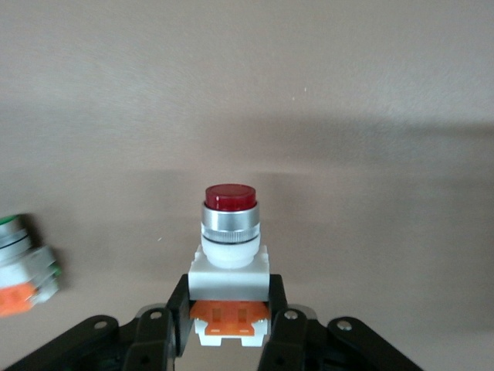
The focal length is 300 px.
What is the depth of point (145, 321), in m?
0.112
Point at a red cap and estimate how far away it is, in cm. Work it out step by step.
Position in the image: (224, 197)
Endpoints: (206, 197), (255, 197)
Apparent span = 255 − 206 = 49 px
Actual span ≈ 2.2 cm
Depth = focal length × actual span / apparent span = 300 × 2.2 / 49 = 13.5 cm
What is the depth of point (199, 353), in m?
0.246
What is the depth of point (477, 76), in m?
0.201
